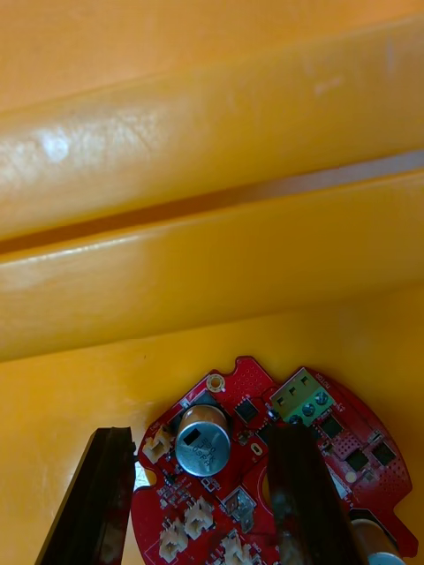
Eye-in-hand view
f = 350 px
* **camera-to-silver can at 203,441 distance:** 10.1cm
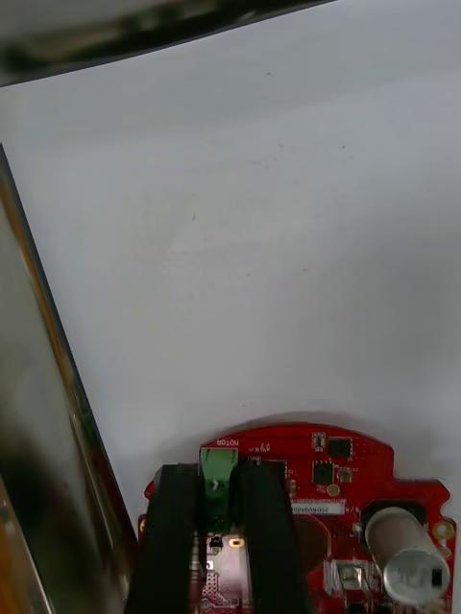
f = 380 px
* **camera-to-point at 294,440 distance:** 11.1cm
